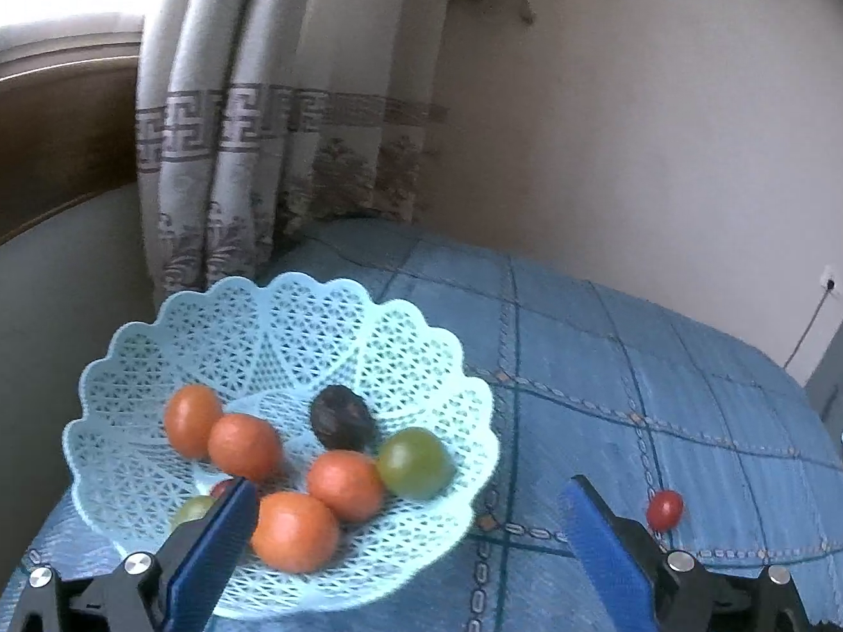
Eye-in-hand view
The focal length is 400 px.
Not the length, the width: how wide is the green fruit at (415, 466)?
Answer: 1.2 inches
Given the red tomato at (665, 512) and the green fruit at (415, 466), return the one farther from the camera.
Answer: the red tomato
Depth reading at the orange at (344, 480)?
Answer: 6.8 inches
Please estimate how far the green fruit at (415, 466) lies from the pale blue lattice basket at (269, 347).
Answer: 5.7 inches
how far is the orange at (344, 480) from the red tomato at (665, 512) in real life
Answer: 8.0 inches
